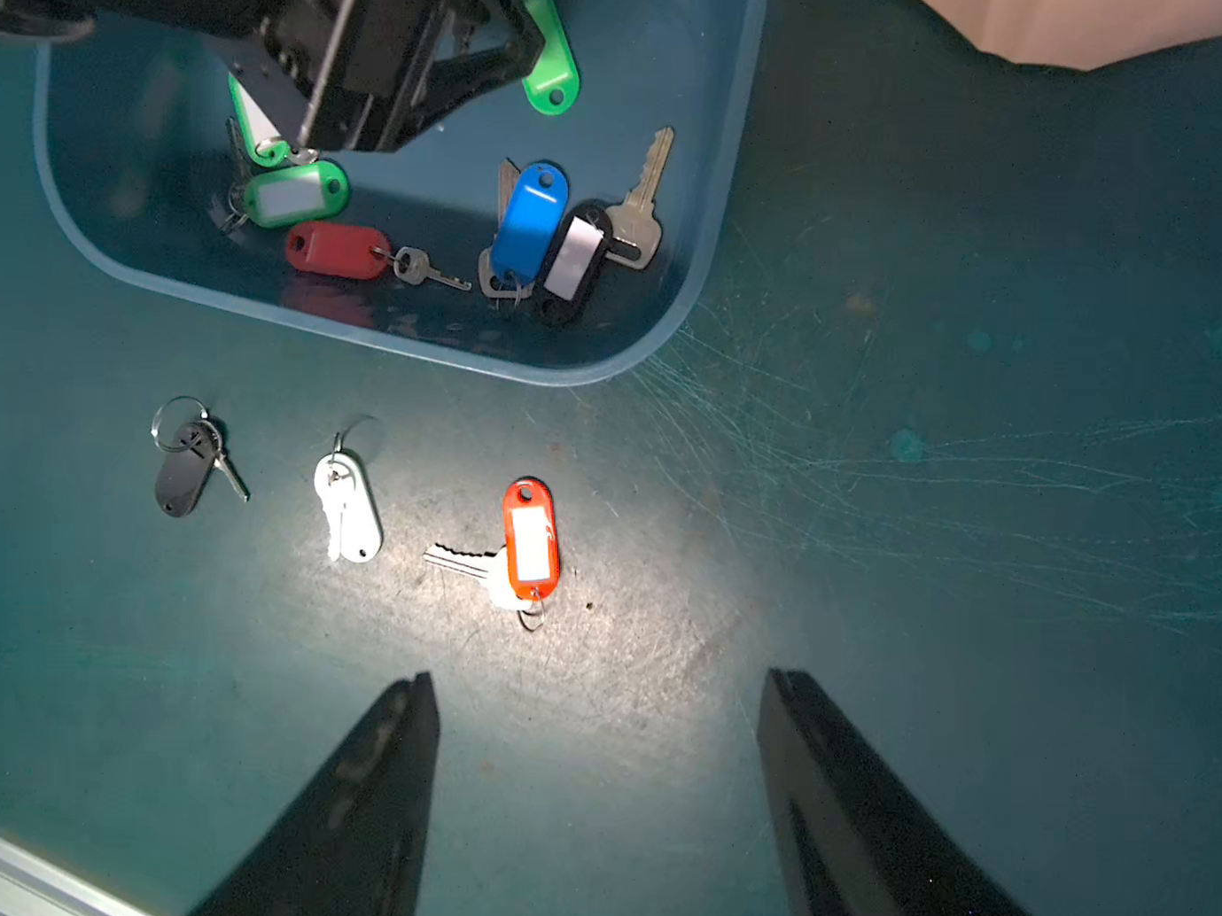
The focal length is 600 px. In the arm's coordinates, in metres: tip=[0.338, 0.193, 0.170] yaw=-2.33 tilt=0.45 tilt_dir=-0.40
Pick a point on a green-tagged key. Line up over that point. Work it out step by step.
Green-tagged key: pixel (553, 83)
Where the gripper would land: (659, 504)
Gap right in the image ≈ -0.045 m
Gap up in the image ≈ 0.160 m
Image right, in the arm's axes = (cos(yaw), sin(yaw)) = (cos(-2.33), sin(-2.33)) = (-0.688, -0.725)
Image up, in the arm's axes = (-sin(yaw), cos(yaw)) = (0.725, -0.688)
Move = gap right × image right + gap up × image up = -0.045 × (-0.688, -0.725) + 0.160 × (0.725, -0.688) = (0.147, -0.077) m
Target = tip + move = (0.338, 0.193) + (0.147, -0.077) = (0.485, 0.116) m
Distance to move = √(0.147² + (-0.077)²) = 0.166 m
Already lined up (within 0.02 m)? 0.166 ≥ 0.02, so no
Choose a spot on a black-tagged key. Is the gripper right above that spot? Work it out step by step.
Black-tagged key: pixel (187, 467)
Where the gripper would land: (659, 504)
Gap right in the image ≈ -0.227 m
Gap up in the image ≈ 0.007 m
Image right, in the arm's axes = (cos(yaw), sin(yaw)) = (cos(-2.33), sin(-2.33)) = (-0.688, -0.725)
Image up, in the arm's axes = (-sin(yaw), cos(yaw)) = (0.725, -0.688)
Move = gap right × image right + gap up × image up = -0.227 × (-0.688, -0.725) + 0.007 × (0.725, -0.688) = (0.161, 0.160) m
Target = tip + move = (0.338, 0.193) + (0.161, 0.160) = (0.499, 0.353) m
Distance to move = √(0.161² + 0.160²) = 0.227 m
Lined up (within 0.02 m)? 0.227 ≥ 0.02, so no
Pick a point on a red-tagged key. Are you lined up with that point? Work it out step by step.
Red-tagged key: pixel (334, 249)
Where the gripper would land: (659, 504)
Gap right in the image ≈ -0.142 m
Gap up in the image ≈ 0.101 m
Image right, in the arm's axes = (cos(yaw), sin(yaw)) = (cos(-2.33), sin(-2.33)) = (-0.688, -0.725)
Image up, in the arm's axes = (-sin(yaw), cos(yaw)) = (0.725, -0.688)
Move = gap right × image right + gap up × image up = -0.142 × (-0.688, -0.725) + 0.101 × (0.725, -0.688) = (0.171, 0.033) m
Target = tip + move = (0.338, 0.193) + (0.171, 0.033) = (0.509, 0.226) m
Distance to move = √(0.171² + 0.033²) = 0.174 m
Lined up (within 0.02 m)? 0.174 ≥ 0.02, so no
